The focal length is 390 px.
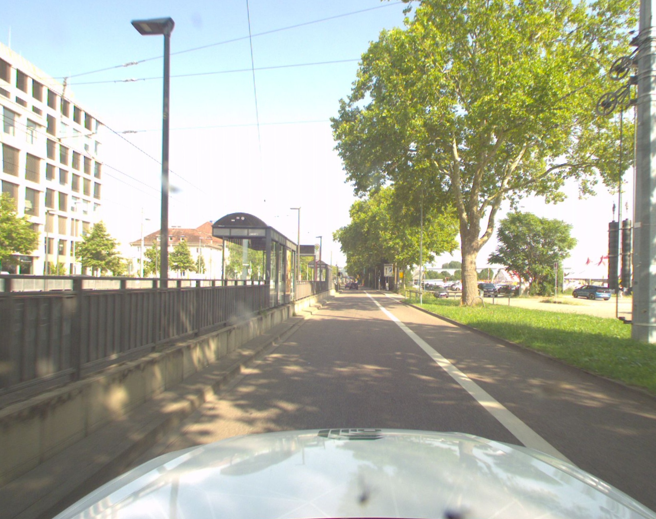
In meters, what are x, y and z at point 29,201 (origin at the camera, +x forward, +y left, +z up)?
(45.51, 33.32, 6.32)

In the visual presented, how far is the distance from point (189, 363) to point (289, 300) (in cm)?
1038

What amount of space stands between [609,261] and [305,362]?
26.0 feet

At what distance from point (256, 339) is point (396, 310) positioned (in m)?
11.2

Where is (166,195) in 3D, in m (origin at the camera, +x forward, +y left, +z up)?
(5.80, 2.32, 0.91)

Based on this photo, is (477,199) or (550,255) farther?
(550,255)

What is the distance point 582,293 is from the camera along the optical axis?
41543mm

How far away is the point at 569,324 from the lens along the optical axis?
10.9 m

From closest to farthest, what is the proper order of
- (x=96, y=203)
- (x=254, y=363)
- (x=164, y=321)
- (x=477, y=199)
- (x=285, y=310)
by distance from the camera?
(x=164, y=321) → (x=254, y=363) → (x=285, y=310) → (x=477, y=199) → (x=96, y=203)

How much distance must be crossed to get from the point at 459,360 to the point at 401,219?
21.6 metres

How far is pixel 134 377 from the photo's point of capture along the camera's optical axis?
4.31m

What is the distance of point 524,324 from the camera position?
1015 cm

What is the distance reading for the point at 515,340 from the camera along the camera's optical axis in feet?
28.3

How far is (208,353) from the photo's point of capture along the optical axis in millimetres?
6455

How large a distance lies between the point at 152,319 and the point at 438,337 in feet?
23.9

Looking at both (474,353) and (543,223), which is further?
(543,223)

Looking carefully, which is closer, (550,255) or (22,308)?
(22,308)

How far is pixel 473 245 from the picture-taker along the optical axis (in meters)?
21.9

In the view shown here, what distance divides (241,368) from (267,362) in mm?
625

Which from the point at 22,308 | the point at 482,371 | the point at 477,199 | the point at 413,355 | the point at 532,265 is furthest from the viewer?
the point at 532,265

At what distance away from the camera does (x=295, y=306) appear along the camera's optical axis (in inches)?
645

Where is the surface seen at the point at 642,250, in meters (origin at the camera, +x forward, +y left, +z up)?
(8.64, -7.21, 0.20)

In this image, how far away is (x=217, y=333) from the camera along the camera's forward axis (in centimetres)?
696
